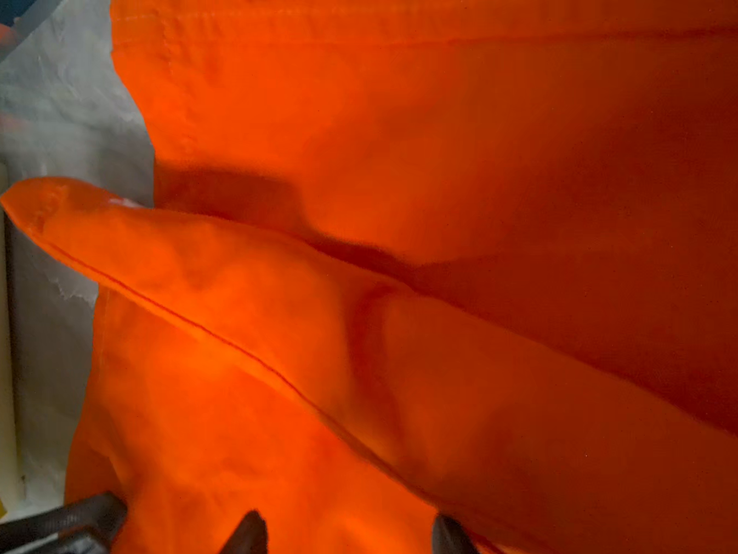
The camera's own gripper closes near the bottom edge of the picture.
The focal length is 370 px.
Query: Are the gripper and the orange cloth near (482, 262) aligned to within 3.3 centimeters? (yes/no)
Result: No
